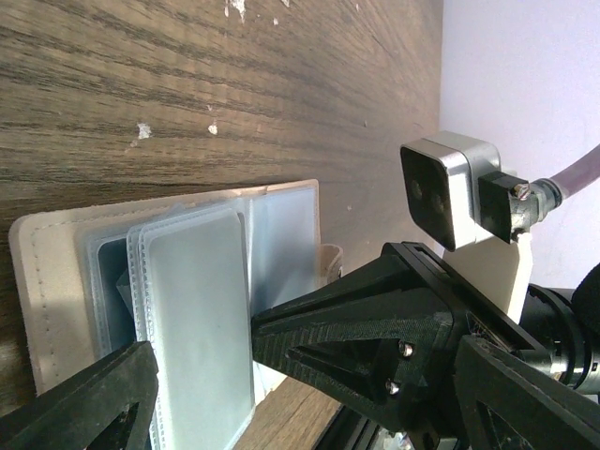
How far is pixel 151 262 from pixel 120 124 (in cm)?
4.3

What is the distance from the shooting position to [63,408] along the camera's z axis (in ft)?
0.20

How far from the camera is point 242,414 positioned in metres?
0.15

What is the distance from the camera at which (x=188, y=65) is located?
0.13 m

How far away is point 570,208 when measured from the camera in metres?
0.65

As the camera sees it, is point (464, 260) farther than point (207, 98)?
Yes

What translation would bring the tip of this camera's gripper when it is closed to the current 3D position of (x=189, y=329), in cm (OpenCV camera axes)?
(-3.6, -0.3, 2.0)

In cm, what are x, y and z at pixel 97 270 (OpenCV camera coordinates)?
(-5.5, 1.1, 9.6)

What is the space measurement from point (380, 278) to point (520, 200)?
7.0 centimetres

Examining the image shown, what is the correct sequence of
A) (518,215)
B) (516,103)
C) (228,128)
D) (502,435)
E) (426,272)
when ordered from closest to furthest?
(502,435)
(518,215)
(228,128)
(426,272)
(516,103)

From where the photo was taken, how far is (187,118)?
5.14 inches

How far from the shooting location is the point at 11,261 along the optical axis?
84 mm

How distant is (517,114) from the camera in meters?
0.67

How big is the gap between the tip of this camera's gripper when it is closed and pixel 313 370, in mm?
68

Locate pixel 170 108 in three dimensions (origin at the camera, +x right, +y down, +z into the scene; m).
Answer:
(-0.045, -0.041, 0.123)

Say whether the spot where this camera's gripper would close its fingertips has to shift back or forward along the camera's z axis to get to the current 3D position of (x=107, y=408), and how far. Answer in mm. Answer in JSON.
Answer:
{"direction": "back", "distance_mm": 22}

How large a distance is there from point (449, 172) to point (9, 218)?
134 millimetres

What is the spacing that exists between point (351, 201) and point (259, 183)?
126 mm

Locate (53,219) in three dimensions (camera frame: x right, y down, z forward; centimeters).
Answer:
(-6.1, -0.2, 8.8)

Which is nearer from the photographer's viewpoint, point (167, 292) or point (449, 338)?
point (167, 292)

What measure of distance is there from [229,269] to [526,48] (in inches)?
29.58

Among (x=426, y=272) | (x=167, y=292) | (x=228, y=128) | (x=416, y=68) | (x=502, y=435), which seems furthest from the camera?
(x=416, y=68)

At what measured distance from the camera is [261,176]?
6.87 inches

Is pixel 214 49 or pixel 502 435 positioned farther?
pixel 214 49

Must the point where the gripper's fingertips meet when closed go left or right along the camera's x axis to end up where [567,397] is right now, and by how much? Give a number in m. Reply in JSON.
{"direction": "right", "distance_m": 0.044}

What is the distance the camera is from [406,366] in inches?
5.88

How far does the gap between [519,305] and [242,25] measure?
166 mm
